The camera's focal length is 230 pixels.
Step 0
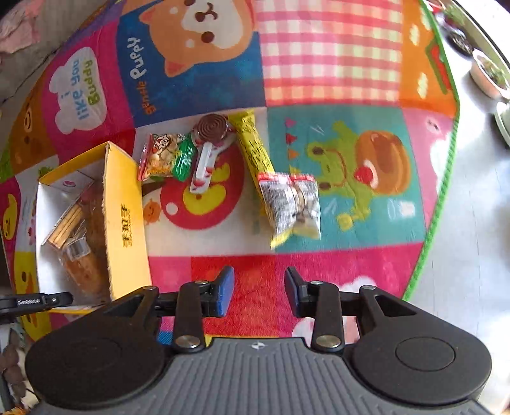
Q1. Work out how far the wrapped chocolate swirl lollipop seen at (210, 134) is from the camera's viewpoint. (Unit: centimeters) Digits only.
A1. 28.5

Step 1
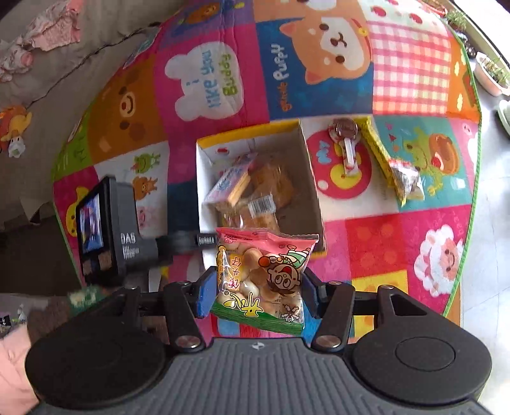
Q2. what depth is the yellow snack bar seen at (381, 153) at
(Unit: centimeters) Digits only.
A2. 35.5

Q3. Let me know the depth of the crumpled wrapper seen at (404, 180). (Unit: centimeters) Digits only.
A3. 33.0

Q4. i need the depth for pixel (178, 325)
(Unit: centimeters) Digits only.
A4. 6.4

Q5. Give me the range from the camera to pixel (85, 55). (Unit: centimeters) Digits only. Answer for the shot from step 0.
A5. 23.0

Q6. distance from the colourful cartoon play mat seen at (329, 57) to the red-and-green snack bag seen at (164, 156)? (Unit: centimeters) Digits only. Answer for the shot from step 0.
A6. 24.6

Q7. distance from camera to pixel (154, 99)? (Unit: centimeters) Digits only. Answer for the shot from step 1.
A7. 37.2

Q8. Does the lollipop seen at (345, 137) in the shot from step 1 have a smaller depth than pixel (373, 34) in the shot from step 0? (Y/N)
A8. N

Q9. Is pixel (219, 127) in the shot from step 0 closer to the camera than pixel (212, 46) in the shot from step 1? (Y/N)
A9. Y

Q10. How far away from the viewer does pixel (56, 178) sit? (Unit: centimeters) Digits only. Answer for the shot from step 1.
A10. 46.5

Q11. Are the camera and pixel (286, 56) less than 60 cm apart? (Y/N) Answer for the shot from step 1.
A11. Y

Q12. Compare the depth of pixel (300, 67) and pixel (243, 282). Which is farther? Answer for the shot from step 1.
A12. pixel (300, 67)

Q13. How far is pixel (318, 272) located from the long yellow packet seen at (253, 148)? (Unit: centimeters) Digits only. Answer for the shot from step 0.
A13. 15.8

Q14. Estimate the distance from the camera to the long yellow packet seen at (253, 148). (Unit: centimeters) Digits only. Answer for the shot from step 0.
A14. 26.7

